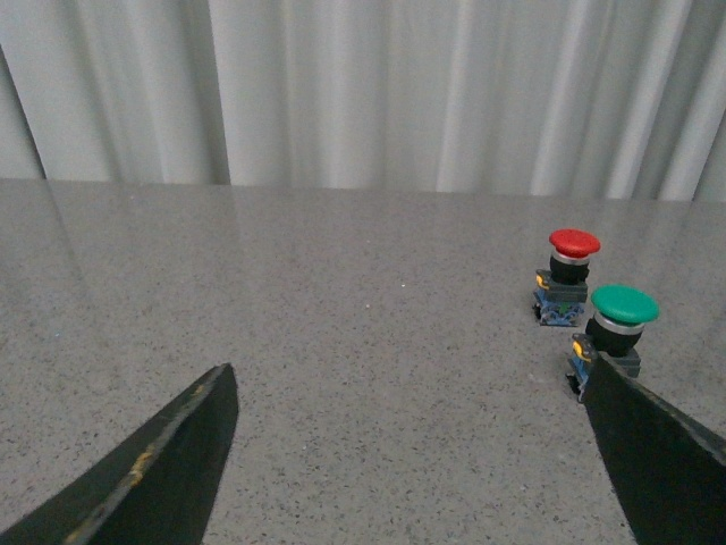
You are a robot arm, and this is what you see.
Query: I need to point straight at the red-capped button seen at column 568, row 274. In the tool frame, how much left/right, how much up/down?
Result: Move the gripper 0.16 m right and 0.11 m down.
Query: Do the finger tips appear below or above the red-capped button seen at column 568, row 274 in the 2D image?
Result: The finger tips appear below the red-capped button seen at column 568, row 274 in the 2D image.
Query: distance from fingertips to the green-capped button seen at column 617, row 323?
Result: It's 0.23 m.
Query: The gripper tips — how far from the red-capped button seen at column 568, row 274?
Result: The red-capped button seen at column 568, row 274 is 0.30 m away.
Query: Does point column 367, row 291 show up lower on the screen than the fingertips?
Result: No.
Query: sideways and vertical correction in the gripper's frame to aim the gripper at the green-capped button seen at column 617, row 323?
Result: You'd move 0.15 m right and 0.09 m down.
